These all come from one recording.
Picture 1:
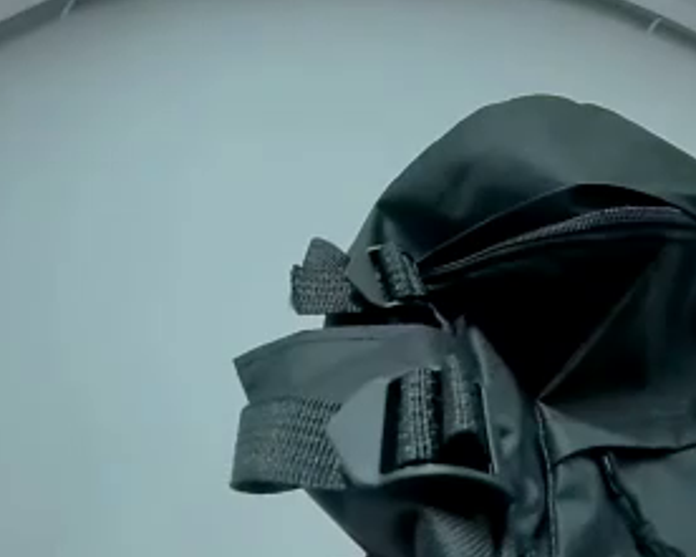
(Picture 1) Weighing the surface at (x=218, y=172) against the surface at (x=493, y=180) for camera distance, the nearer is the surface at (x=493, y=180).
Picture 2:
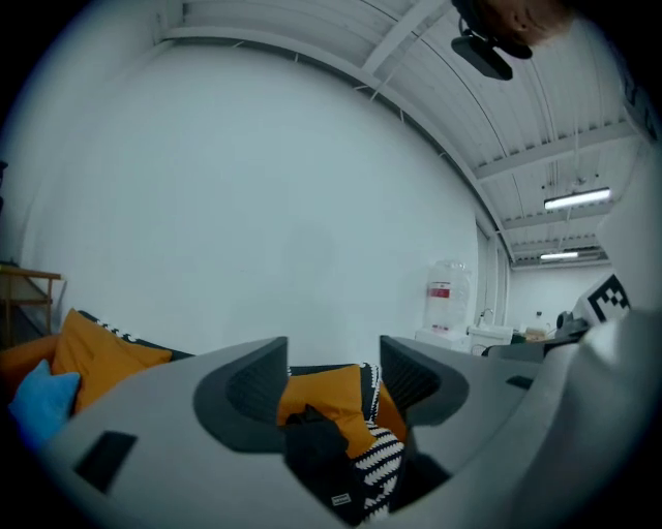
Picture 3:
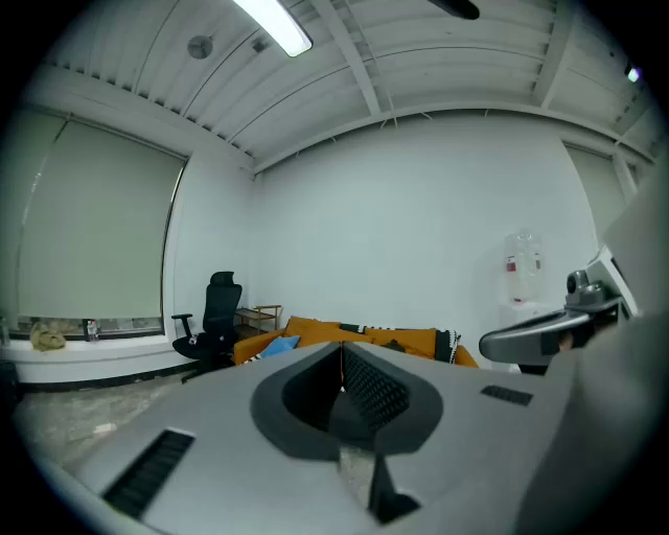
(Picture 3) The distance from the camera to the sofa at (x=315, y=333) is 1.199 m.
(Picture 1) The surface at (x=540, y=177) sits 0.142 m from the camera.
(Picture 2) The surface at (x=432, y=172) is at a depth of 1.245 m.
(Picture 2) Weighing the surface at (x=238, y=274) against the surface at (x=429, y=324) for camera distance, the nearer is the surface at (x=238, y=274).
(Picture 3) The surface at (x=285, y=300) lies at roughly 1.703 m from the camera.
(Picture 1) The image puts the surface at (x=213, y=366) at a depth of 0.741 m.
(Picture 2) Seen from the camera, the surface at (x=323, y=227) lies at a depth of 0.706 m.
